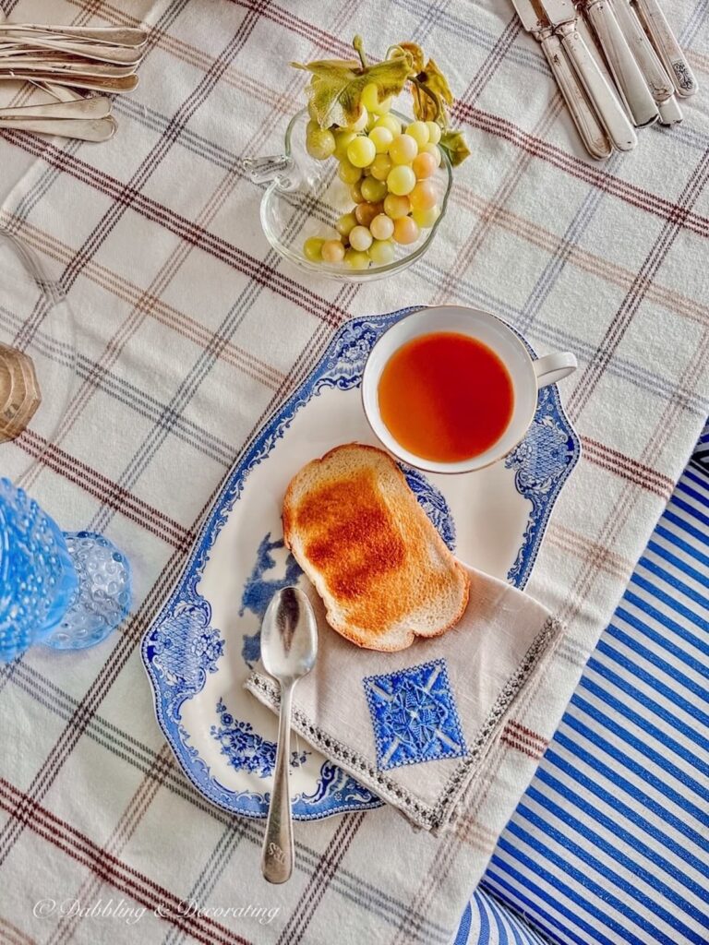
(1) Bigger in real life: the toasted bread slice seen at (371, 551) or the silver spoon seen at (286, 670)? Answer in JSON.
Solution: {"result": "silver spoon"}
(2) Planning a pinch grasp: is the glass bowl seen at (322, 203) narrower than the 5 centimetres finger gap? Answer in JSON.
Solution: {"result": false}
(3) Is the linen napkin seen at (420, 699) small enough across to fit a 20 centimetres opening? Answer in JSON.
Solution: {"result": true}
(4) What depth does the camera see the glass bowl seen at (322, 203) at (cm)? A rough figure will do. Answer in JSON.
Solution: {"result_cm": 79}
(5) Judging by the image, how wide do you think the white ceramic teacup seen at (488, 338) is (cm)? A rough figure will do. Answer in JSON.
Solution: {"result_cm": 9}
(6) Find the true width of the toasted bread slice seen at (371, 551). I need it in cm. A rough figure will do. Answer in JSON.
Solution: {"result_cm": 7}
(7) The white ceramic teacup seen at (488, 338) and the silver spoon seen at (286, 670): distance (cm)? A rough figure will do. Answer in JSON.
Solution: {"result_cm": 21}
